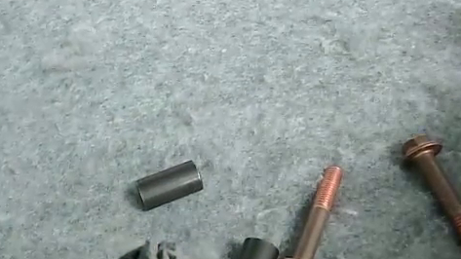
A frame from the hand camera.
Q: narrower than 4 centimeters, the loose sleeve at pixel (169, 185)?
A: yep
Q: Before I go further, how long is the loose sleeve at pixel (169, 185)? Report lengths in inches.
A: I'd put the loose sleeve at pixel (169, 185) at 1.3 inches.
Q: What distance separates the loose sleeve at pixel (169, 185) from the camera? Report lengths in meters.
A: Depth: 0.227 meters.
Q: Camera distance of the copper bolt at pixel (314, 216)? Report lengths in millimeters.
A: Its depth is about 217 millimeters.
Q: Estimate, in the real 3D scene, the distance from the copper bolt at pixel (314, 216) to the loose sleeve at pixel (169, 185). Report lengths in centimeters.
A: Just about 7.4 centimeters.
